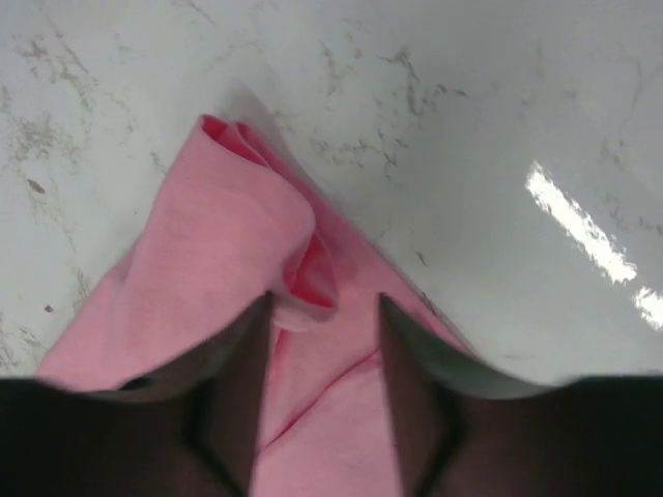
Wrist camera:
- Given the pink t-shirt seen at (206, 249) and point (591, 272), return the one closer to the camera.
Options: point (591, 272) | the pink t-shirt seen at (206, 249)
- point (591, 272)
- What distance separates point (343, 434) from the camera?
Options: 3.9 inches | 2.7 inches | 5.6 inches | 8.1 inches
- 8.1 inches
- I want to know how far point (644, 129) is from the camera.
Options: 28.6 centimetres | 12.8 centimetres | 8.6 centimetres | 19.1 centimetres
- 12.8 centimetres
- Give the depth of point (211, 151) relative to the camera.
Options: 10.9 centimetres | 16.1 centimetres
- 16.1 centimetres
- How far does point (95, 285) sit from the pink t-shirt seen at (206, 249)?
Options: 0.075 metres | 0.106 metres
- 0.106 metres
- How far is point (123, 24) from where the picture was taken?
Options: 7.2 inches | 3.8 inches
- 7.2 inches
